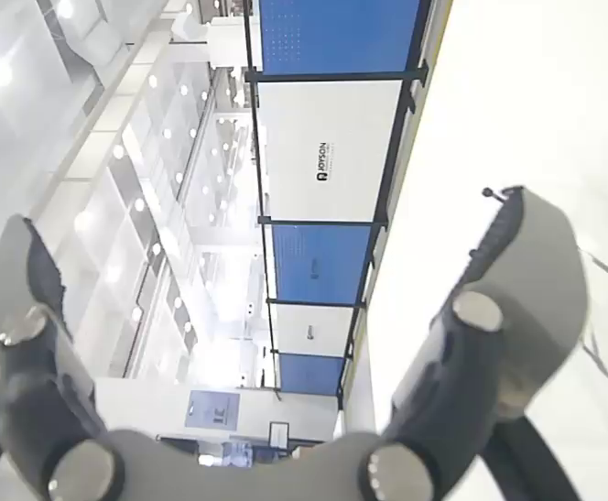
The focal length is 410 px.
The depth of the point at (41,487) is 0.2 ft.
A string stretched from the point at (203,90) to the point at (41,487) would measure 20.4 ft.
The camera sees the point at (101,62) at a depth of 14.1 ft.
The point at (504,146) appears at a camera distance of 1.1 ft.
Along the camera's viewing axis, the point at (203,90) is 18.4 ft out.
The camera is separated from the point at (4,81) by 10.6 ft.
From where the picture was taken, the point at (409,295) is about 2.1 ft away.
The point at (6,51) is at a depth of 10.5 ft.
